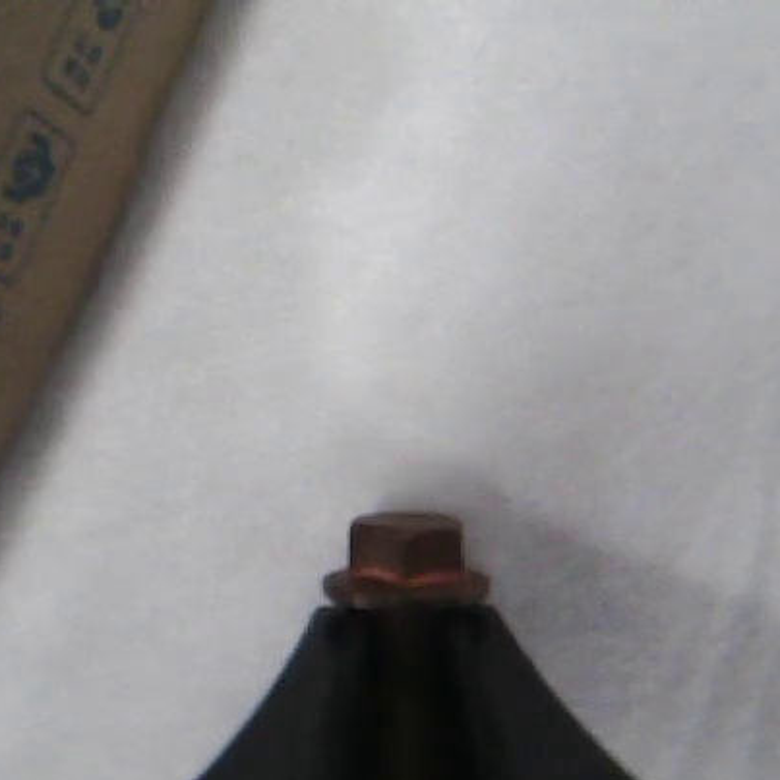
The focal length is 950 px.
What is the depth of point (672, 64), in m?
0.116
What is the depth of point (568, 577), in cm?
11.7
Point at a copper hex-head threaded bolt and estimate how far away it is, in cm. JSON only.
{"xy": [407, 556], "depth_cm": 10.9}
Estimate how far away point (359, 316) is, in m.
0.121
